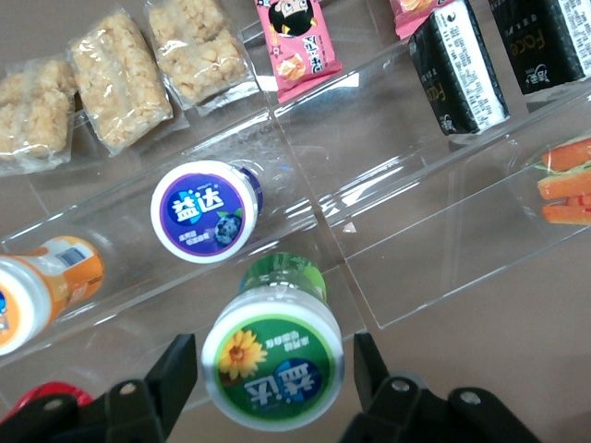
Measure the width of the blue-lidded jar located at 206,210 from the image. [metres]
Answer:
About 0.054 metres.
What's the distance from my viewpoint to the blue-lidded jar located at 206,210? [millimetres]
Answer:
Looks like 186 millimetres.
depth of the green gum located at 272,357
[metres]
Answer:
Depth: 0.131 metres.
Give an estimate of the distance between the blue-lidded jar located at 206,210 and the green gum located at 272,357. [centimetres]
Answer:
I'd say 8.7 centimetres.
